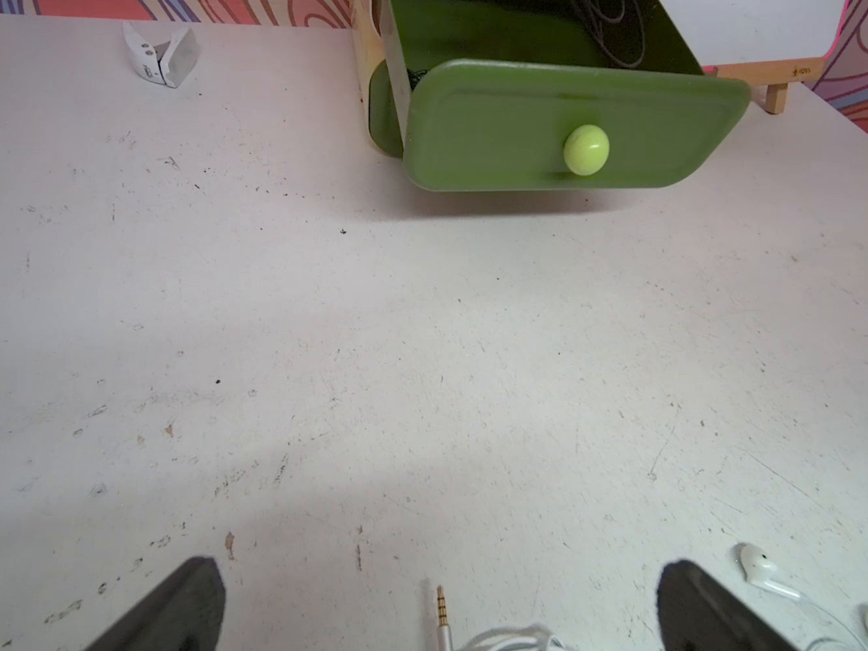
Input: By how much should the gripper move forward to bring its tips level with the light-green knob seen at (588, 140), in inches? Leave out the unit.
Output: 7.4
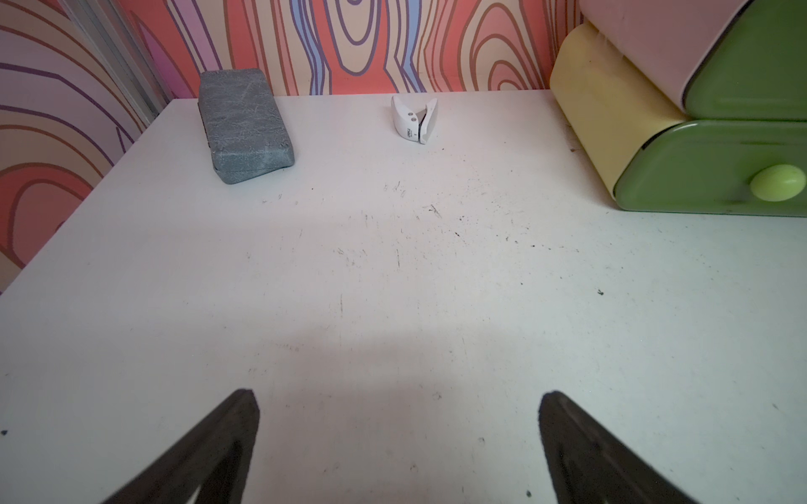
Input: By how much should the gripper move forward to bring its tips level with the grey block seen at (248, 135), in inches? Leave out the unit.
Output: 8.3
